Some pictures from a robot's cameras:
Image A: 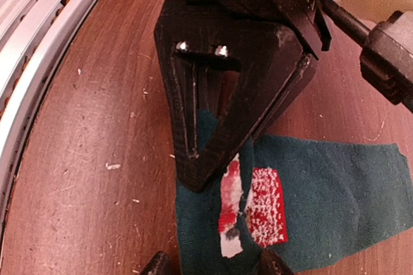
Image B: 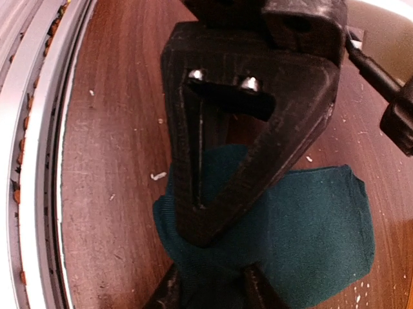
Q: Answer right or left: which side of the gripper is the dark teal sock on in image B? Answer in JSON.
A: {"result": "right"}
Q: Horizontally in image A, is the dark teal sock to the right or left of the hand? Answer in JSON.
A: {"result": "right"}
